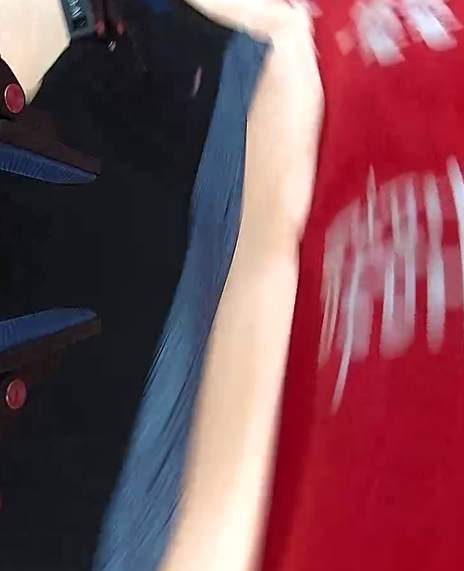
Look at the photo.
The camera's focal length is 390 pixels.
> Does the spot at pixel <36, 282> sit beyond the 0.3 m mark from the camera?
nope
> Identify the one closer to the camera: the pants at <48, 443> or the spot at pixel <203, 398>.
pants at <48, 443>
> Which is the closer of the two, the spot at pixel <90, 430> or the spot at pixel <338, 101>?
spot at pixel <90, 430>
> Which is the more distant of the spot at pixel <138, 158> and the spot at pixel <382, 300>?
spot at pixel <138, 158>
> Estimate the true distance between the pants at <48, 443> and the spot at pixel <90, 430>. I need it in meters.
0.025
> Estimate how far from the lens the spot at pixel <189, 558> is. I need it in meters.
0.191
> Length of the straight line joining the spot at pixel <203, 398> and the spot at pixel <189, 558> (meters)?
0.106
